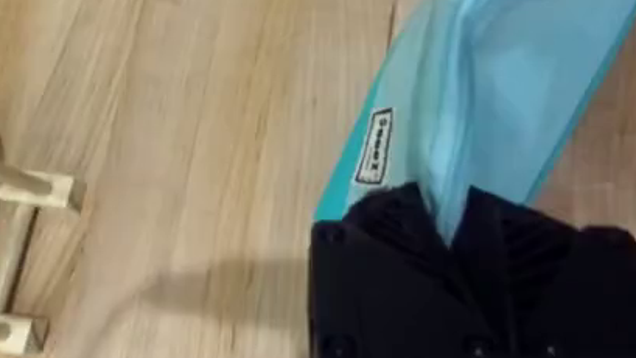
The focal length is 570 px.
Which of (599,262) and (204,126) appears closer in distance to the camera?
(599,262)

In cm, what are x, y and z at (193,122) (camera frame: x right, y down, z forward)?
(-6.4, -2.9, 28.9)

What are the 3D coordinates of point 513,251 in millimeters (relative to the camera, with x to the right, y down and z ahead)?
(46, 17, 136)

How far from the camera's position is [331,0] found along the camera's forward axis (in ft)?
0.98

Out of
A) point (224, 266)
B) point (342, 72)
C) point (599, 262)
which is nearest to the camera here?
point (599, 262)

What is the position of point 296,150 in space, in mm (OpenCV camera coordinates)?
(-11, -14, 281)

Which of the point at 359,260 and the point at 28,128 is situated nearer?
the point at 359,260

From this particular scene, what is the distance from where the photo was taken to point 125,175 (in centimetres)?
28.4

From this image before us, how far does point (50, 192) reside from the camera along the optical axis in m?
0.27

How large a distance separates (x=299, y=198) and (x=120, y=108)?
0.11 m

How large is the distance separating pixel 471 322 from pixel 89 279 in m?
0.21

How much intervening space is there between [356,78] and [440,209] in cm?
13.8

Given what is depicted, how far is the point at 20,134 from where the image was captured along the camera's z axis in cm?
29.4

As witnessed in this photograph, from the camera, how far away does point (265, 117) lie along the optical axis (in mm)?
286

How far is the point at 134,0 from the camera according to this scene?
1.015ft

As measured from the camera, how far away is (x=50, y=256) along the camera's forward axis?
0.28 metres

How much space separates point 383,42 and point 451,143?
136 mm

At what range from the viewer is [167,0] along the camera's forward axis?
0.31 m

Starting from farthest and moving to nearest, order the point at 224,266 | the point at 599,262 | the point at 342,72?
the point at 342,72 → the point at 224,266 → the point at 599,262

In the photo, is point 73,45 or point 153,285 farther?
point 73,45

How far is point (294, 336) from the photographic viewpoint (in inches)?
10.20

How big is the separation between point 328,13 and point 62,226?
0.17 metres

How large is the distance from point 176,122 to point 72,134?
5.6cm
